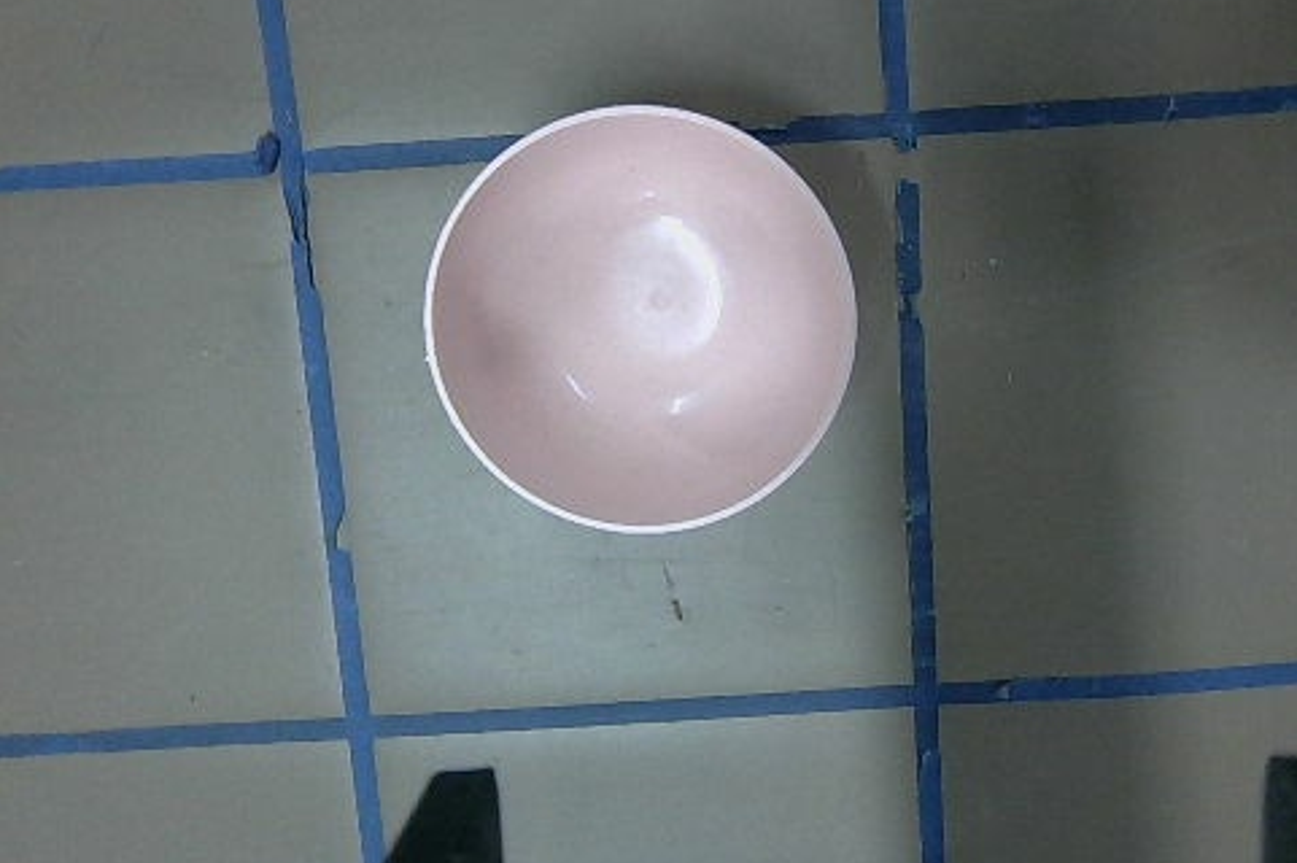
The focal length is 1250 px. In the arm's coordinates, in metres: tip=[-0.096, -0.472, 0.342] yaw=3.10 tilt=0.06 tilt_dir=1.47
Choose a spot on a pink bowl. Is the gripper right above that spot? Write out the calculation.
Pink bowl: pixel (645, 316)
Spot straight below the gripper: (812, 374)
Gap right in the image ≈ -0.065 m
Gap up in the image ≈ 0.016 m
Image right, in the arm's axes = (cos(yaw), sin(yaw)) = (cos(3.10), sin(3.10)) = (-0.999, 0.042)
Image up, in the arm's axes = (-sin(yaw), cos(yaw)) = (-0.042, -0.999)
Move = gap right × image right + gap up × image up = -0.065 × (-0.999, 0.042) + 0.016 × (-0.042, -0.999) = (0.064, -0.019) m
New position = tip + move = (-0.096, -0.472) + (0.064, -0.019) = (-0.032, -0.491) m
Length of the move = √(0.064² + (-0.019)²) = 0.067 m
Lined up (within 0.02 m)? 0.067 ≥ 0.02, so no
